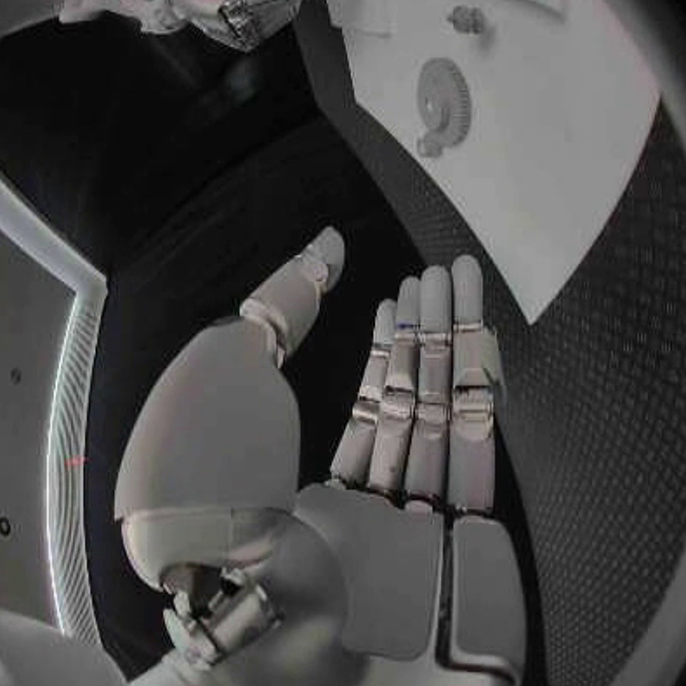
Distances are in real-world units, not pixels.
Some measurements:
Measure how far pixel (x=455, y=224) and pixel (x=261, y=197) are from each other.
133 cm
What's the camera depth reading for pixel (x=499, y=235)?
17 cm
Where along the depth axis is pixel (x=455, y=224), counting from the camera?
24 cm
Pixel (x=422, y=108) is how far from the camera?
16 cm
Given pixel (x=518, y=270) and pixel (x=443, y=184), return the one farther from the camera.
pixel (x=443, y=184)
